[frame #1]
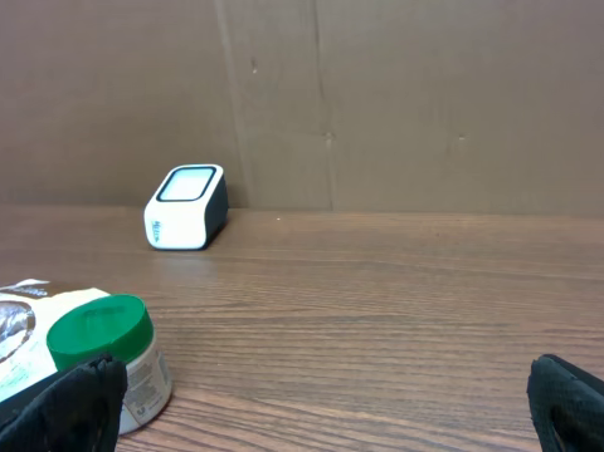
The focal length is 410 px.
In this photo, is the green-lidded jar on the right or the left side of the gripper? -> left
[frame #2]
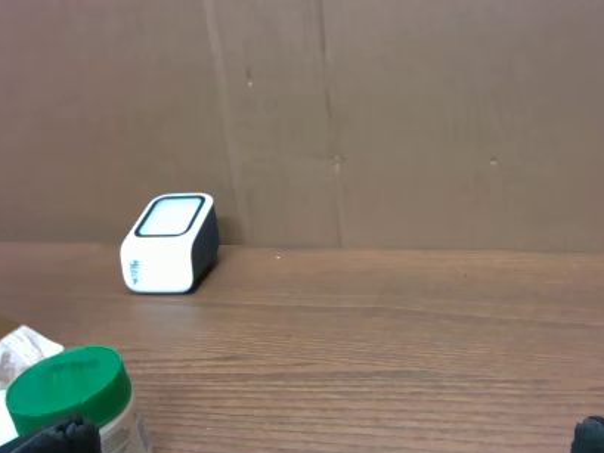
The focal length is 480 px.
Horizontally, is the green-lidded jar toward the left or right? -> left
